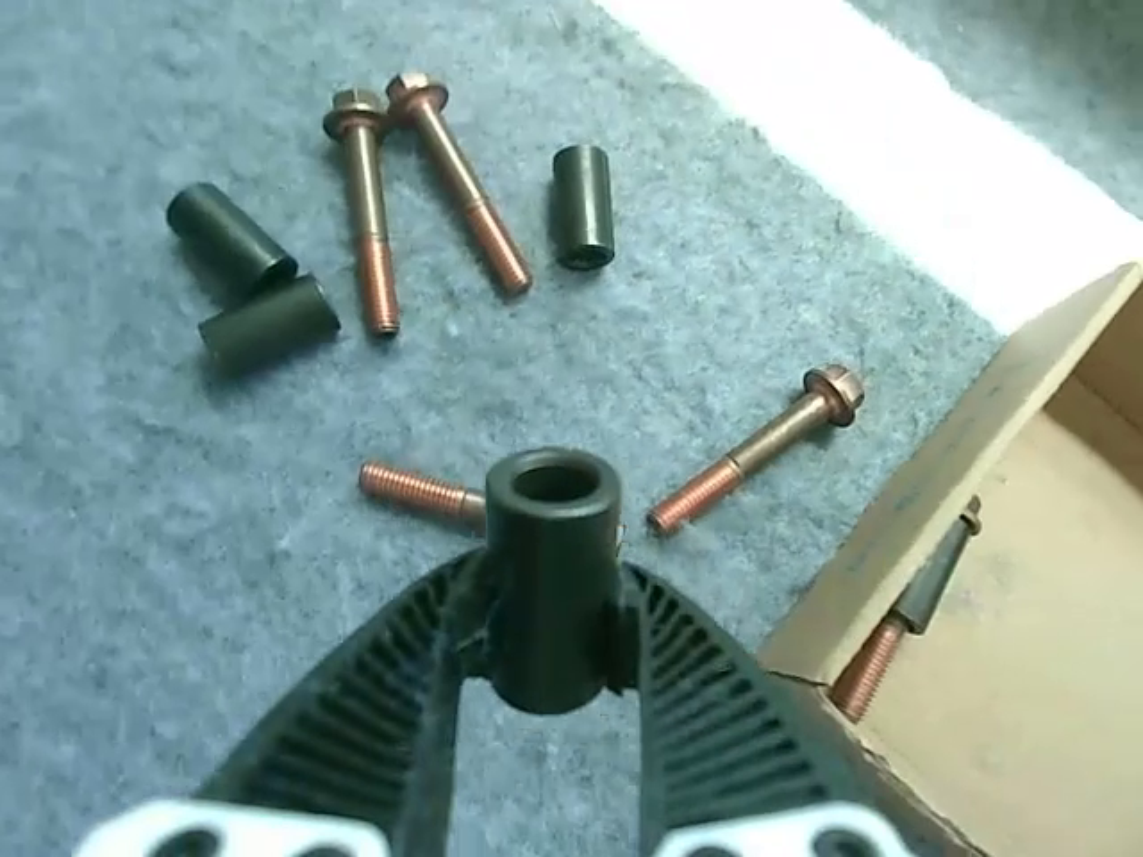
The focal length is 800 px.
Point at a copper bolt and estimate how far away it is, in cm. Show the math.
Position in the image: (834, 393)
Edge pixels: (689, 521), (853, 375)
Size in the image = sqrt((853 - 689)^2 + (521 - 375)^2) = 220 px
True size ≈ 6.6 cm
Depth = focal length * true size / size in the image = 800 * 6.6 / 220 = 24.0 cm
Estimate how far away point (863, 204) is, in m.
0.276
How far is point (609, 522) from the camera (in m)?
0.112
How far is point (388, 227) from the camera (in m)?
0.249
